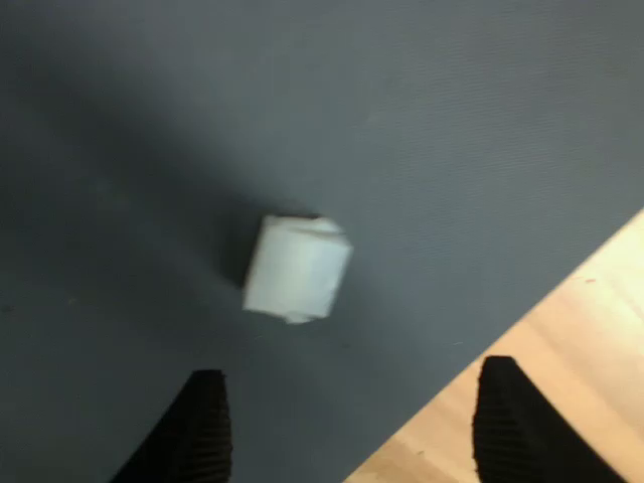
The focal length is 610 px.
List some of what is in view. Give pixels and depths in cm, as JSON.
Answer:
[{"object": "terminal", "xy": [297, 266], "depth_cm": 16.2}]

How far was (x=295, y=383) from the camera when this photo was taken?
18.5 cm

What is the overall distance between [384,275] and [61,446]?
10.5 cm

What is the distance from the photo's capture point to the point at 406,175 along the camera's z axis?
0.170m

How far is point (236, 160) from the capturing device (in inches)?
6.24

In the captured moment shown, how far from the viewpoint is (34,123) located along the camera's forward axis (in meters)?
0.147

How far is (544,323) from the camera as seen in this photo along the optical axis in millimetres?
197

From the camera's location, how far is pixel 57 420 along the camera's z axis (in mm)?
174

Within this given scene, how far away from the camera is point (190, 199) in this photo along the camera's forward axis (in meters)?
0.160

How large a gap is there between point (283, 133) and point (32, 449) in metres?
0.115

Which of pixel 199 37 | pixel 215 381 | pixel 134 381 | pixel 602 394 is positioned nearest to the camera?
pixel 215 381

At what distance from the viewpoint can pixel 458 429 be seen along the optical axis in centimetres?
20.6

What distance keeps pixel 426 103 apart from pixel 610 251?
0.261 ft

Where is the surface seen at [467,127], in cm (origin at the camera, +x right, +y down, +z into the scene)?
(3.9, -3.2, 16.8)

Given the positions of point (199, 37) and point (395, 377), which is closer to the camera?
point (199, 37)

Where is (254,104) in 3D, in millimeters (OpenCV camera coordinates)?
(-18, -35, 154)

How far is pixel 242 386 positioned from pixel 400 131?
8.8 centimetres

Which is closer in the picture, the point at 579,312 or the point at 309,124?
the point at 309,124
